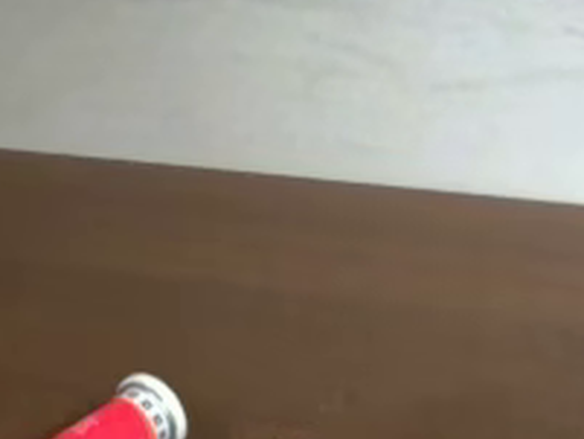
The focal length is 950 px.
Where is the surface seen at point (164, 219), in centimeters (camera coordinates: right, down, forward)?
(-7.9, 0.0, 57.3)

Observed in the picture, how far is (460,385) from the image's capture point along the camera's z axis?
43.8 centimetres

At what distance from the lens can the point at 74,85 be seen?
637 millimetres

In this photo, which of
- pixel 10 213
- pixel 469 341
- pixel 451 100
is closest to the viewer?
pixel 469 341

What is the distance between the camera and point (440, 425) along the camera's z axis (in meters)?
0.409

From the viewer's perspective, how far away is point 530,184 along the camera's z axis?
0.627 m

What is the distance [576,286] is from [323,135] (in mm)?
188

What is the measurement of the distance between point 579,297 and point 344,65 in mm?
202

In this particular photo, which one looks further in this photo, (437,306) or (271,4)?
(271,4)

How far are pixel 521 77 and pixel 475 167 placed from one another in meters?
0.062

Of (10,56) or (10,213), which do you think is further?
(10,56)

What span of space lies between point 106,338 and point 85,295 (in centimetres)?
4.5

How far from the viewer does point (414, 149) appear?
62.7 centimetres

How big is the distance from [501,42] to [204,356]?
0.909 ft

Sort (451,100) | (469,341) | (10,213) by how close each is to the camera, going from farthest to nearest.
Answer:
(451,100) > (10,213) > (469,341)

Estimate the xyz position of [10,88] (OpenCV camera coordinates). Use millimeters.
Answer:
(-196, -91, 643)

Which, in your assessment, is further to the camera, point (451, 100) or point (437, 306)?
point (451, 100)

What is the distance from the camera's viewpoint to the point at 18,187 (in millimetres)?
606

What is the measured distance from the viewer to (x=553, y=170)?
621mm

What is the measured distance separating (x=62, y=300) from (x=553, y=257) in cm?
27.6

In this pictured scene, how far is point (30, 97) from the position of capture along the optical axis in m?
0.645

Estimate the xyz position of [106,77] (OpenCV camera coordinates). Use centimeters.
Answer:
(-12.6, -9.5, 63.2)

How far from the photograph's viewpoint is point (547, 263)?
1.808ft
